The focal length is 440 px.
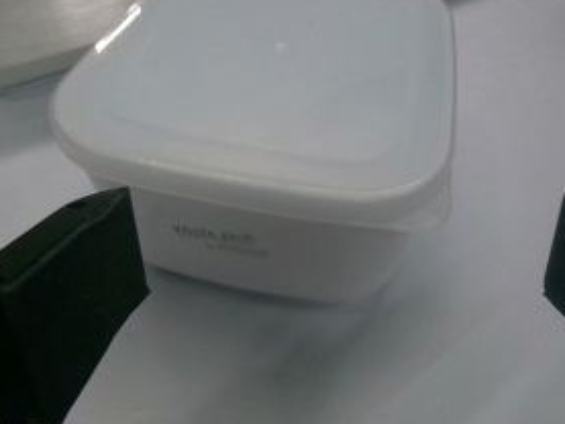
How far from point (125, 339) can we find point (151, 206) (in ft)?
0.161

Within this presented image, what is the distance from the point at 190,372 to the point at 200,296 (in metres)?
0.027

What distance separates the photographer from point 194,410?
5.22 inches

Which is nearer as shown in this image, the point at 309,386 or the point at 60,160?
the point at 309,386

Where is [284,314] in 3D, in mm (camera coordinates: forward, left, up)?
(153, -1, -35)

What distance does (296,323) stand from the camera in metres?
0.151

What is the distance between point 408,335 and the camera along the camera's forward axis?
0.147 metres

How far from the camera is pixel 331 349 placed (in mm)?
144

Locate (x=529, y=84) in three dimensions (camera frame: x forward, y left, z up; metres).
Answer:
(0.240, -0.139, 0.072)

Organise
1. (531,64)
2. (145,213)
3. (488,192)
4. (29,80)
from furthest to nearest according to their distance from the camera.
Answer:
(531,64), (29,80), (488,192), (145,213)

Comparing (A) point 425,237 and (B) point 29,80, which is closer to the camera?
(A) point 425,237

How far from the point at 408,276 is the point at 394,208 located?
0.060m

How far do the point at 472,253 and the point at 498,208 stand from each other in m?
0.029

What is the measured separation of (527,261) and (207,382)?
12.6 centimetres

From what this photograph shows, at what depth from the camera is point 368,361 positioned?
5.55 inches

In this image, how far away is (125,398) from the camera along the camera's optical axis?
0.445ft

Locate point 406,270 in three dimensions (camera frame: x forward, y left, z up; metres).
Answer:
(0.163, -0.047, -0.022)

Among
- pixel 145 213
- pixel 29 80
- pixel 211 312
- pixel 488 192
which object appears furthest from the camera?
pixel 29 80

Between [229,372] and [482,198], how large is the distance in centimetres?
12.6

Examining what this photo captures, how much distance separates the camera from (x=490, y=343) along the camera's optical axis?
144mm

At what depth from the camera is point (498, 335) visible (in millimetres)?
146

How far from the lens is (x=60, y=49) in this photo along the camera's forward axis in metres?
0.229
